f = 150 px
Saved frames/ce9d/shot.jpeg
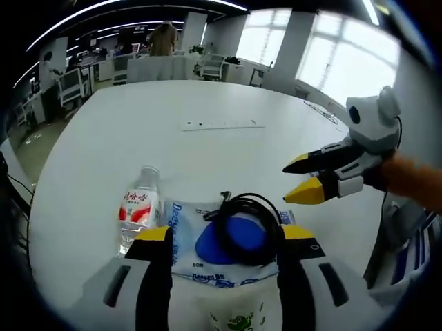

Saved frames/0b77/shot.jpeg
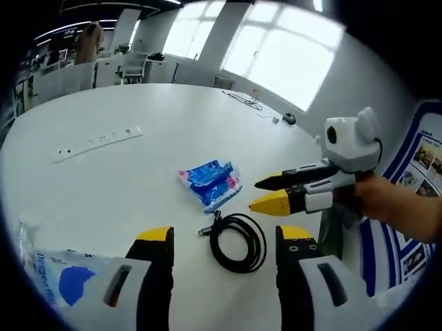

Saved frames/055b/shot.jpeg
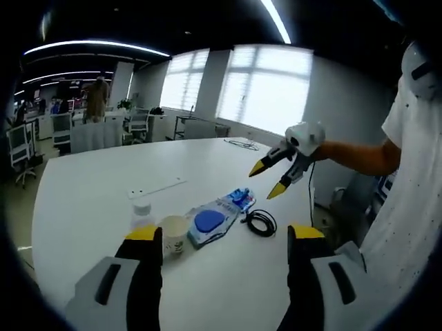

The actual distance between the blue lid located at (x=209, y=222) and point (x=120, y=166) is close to 548 mm.
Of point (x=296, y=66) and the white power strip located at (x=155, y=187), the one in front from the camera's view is the white power strip located at (x=155, y=187).
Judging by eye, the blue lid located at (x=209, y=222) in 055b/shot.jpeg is 420 mm from the camera.
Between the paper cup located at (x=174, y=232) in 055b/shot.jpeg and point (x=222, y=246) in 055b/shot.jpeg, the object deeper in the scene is point (x=222, y=246) in 055b/shot.jpeg.
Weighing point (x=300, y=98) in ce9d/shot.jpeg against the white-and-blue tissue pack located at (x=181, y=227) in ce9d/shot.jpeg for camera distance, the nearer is the white-and-blue tissue pack located at (x=181, y=227) in ce9d/shot.jpeg.
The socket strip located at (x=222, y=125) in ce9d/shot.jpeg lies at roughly 434 mm from the camera.
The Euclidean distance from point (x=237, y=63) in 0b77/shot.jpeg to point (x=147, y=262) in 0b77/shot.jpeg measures 2805 mm.
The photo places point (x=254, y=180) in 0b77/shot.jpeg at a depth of 410 mm.
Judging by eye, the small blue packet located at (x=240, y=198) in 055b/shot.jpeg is 560 mm from the camera.
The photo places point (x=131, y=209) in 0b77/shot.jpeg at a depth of 210 mm.
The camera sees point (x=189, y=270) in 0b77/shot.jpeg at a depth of 175 mm.
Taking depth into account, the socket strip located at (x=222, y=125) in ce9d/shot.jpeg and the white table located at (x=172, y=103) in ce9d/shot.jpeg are 219 mm apart.
